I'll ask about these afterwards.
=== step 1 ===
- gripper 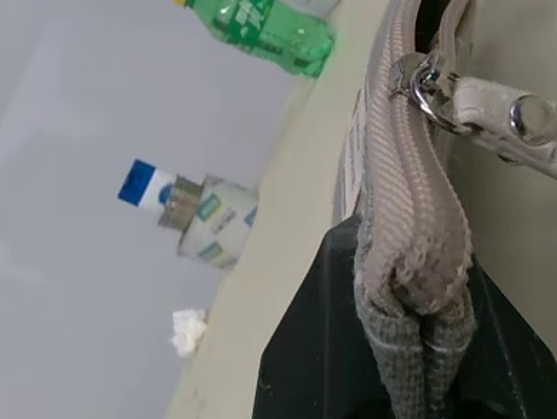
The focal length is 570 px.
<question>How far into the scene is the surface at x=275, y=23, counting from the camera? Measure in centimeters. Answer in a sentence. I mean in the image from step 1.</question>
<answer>From where the picture was taken, the surface at x=275, y=23 is about 50.0cm away.</answer>
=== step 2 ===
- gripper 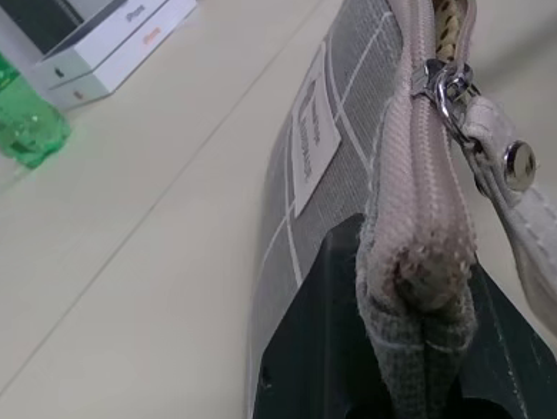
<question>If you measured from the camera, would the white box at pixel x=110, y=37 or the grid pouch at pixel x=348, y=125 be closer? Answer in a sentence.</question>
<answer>Looking at the white box at pixel x=110, y=37 and the grid pouch at pixel x=348, y=125, the camera sits closer to the grid pouch.</answer>
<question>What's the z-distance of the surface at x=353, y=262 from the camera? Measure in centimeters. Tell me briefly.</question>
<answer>The camera is separated from the surface at x=353, y=262 by 7.7cm.</answer>
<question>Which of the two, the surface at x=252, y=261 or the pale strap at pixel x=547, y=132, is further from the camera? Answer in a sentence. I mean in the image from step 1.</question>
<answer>Between the pale strap at pixel x=547, y=132 and the surface at x=252, y=261, the one that lies farther from the camera is the surface at x=252, y=261.</answer>
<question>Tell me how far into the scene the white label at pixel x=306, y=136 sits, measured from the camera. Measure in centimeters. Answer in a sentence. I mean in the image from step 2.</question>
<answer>The z-distance from the camera to the white label at pixel x=306, y=136 is 15.6cm.</answer>
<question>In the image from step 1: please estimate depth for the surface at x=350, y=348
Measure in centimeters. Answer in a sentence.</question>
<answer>The camera's distance to the surface at x=350, y=348 comes out to 6.2cm.</answer>
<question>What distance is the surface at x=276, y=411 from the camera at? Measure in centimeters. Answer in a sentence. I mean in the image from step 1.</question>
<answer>The camera sees the surface at x=276, y=411 at a depth of 5.9cm.</answer>
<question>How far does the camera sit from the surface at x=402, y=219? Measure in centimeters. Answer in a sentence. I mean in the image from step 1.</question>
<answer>From where the picture was taken, the surface at x=402, y=219 is about 6.1cm away.</answer>
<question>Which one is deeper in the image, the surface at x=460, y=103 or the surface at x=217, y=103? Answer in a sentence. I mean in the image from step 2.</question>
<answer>Checking the surface at x=217, y=103 against the surface at x=460, y=103, the farther from the camera turns out to be the surface at x=217, y=103.</answer>
